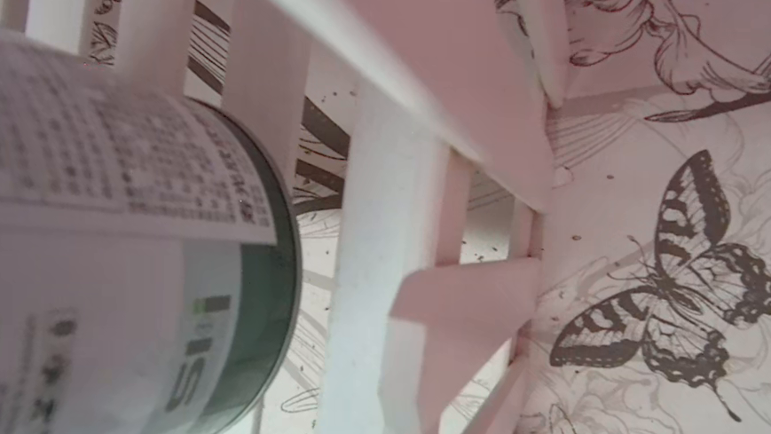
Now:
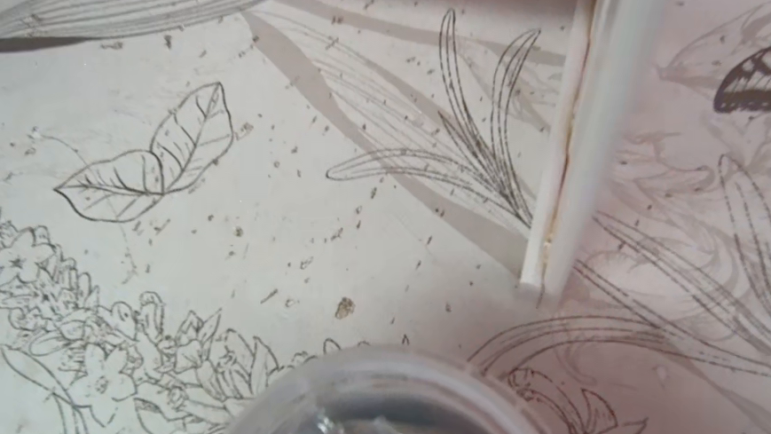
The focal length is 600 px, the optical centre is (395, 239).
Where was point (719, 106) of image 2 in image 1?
[554, 359]
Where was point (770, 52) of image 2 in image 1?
[597, 309]
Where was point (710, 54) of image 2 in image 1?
[551, 309]
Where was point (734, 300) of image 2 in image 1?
out of view
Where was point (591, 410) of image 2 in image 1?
out of view
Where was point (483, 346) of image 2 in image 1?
out of view
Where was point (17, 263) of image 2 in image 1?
out of view
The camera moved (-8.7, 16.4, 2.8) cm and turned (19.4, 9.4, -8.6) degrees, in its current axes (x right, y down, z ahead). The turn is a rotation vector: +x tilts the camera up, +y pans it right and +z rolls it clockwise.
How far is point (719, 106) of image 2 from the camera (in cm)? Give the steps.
In image 1: (554, 359)
Lens distortion: small, but non-square pixels can throw off triangulation
Depth by eye ≈ 18.3 cm
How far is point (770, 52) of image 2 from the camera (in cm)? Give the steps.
In image 1: (597, 309)
Lens distortion: small, but non-square pixels can throw off triangulation
Depth by eye ≈ 18.7 cm
